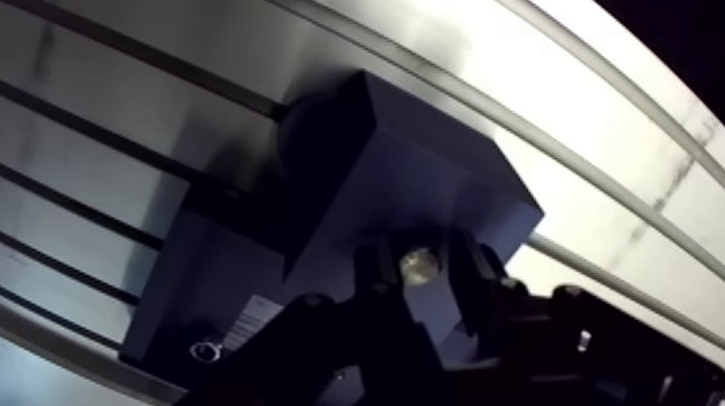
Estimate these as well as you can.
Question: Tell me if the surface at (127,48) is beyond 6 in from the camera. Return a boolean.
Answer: true

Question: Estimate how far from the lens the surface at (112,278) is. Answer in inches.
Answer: 10.7 in

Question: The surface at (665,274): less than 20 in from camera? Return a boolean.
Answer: true

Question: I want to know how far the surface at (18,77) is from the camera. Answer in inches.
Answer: 8.1 in

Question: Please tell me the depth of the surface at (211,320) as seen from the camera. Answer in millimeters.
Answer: 280 mm

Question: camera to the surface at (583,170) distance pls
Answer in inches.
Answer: 10.2 in

